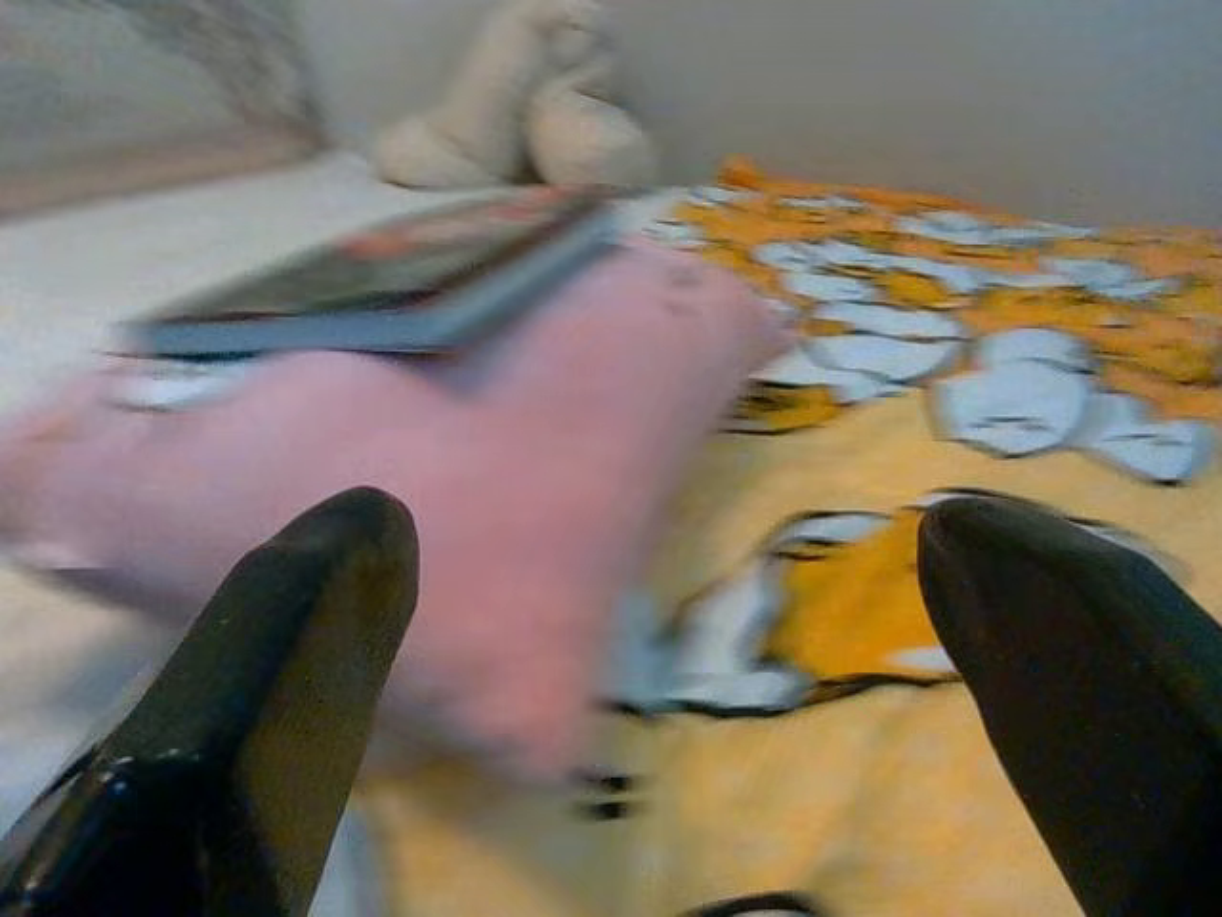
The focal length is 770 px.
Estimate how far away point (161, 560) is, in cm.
21.4
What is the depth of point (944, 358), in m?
0.582
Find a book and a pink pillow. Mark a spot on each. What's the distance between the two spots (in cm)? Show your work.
Book: at (430, 281), depth ~ 27.0 cm
Pink pillow: at (531, 449), depth ~ 24.9 cm
Offset in the image plane ~ 7.0 cm
Depth offset = 27.0 - 24.9 = 2.1 cm
Straight-line distance = sqrt(offset in the image plane**2 + depth offset**2) = sqrt(7.0**2 + 2.1**2) = 7.3 cm
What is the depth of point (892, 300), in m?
0.723
